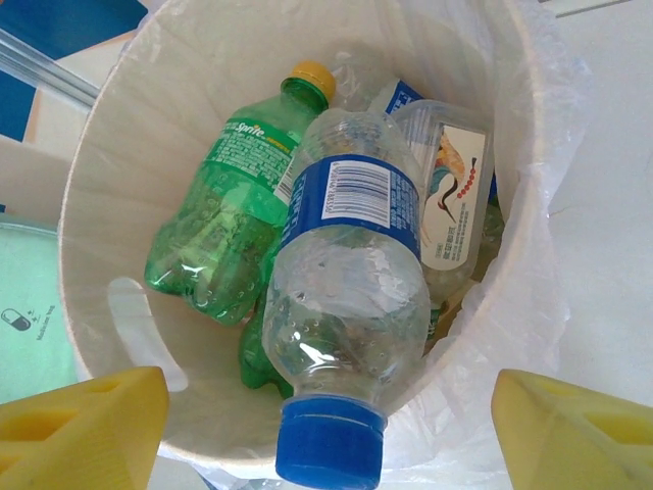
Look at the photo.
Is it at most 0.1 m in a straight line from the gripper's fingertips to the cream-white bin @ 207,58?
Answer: No
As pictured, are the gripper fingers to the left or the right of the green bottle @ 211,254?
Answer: right
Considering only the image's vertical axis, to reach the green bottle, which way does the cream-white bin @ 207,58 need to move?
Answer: down
